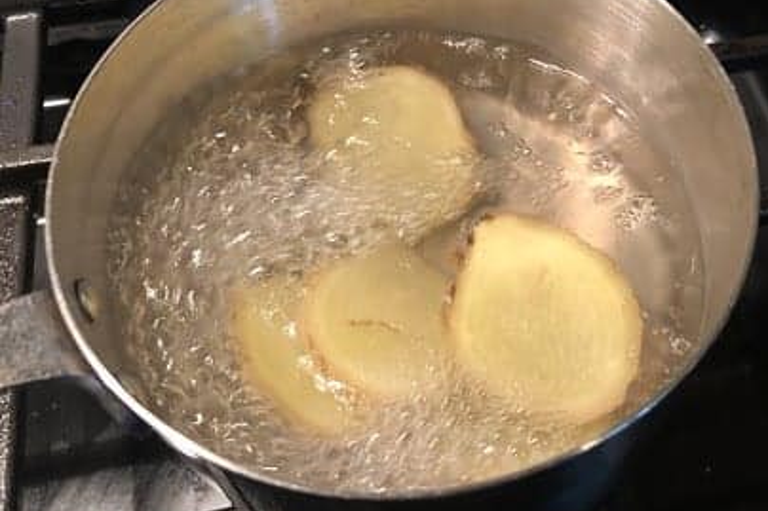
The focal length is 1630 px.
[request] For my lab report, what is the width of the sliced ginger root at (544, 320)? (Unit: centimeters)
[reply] I'd estimate 3.8 centimeters.
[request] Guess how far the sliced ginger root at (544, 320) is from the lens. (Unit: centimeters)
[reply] Somewhere near 33.9 centimeters.
